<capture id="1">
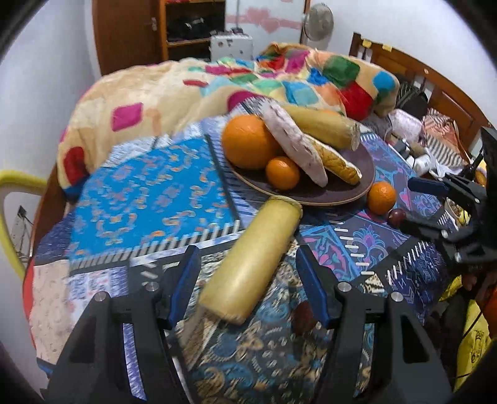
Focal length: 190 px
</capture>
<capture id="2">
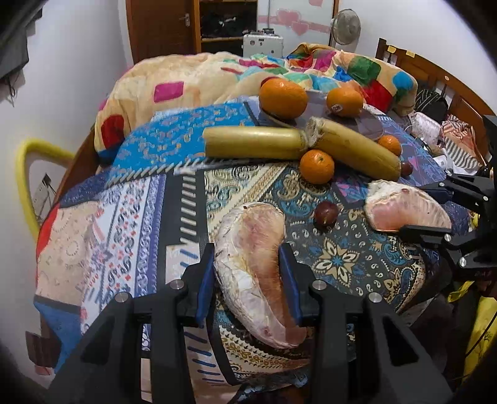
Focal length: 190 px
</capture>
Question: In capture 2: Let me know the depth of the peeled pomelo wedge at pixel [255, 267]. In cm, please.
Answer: Around 10.2cm.

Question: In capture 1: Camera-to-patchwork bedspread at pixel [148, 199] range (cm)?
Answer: Looks like 19.2cm.

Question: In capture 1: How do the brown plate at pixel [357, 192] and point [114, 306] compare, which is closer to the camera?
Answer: Should be point [114, 306].

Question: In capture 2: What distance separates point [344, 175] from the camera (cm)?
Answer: 18.2cm.

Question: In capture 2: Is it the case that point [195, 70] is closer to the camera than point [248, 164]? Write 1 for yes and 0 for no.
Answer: 0

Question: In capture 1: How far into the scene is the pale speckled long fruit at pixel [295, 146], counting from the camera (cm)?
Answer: Close to 15.4cm.

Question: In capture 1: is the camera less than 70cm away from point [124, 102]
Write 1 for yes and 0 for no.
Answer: 1

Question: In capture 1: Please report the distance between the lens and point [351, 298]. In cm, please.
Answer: Estimated at 6.5cm.

